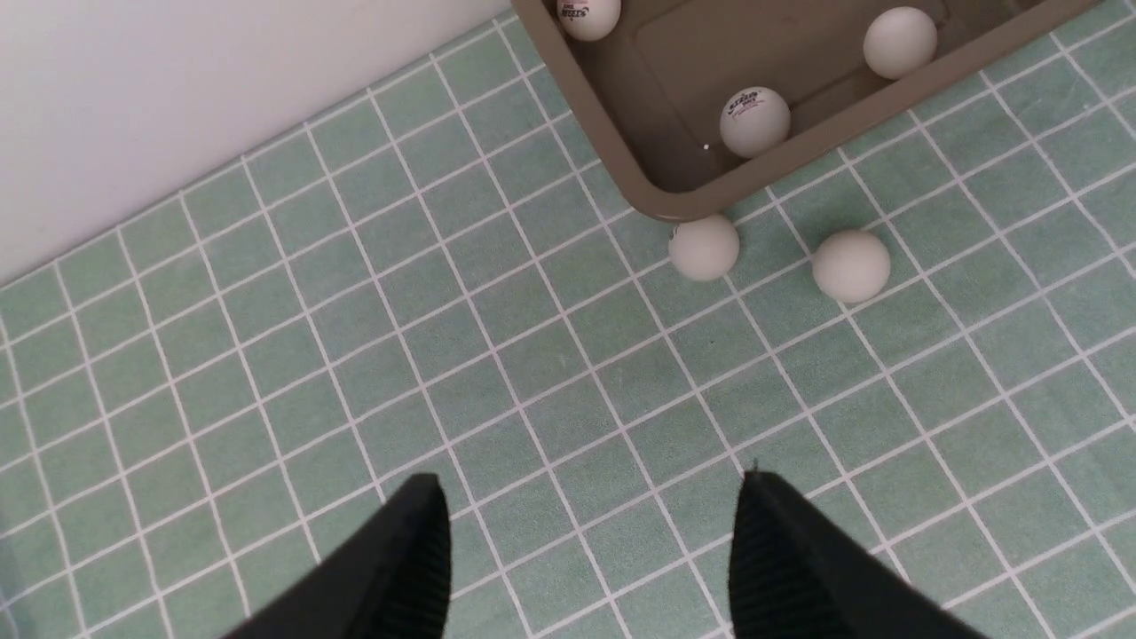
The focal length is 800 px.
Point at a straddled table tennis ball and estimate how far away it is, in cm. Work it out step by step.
Position in the image: (849, 260)
Opposite edges: (813, 267), (890, 267)
Size in pixels = 890 - 813 = 77 px
Actual size ≈ 4.0 cm
Depth = focal length * actual size / size in pixels = 800 * 4.0 / 77 = 41.6 cm
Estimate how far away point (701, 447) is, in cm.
45.1
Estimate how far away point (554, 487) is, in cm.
45.7
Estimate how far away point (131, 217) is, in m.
0.544
